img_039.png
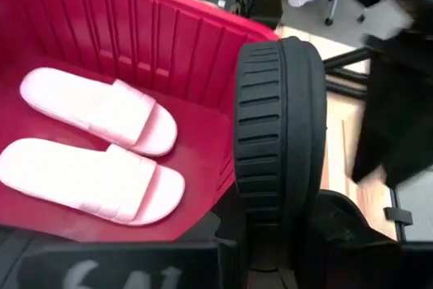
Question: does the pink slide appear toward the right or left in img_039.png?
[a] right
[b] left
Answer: b

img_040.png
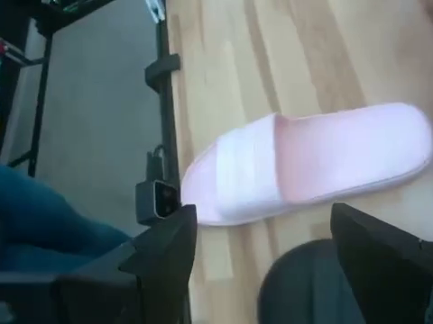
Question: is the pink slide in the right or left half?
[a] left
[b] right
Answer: b

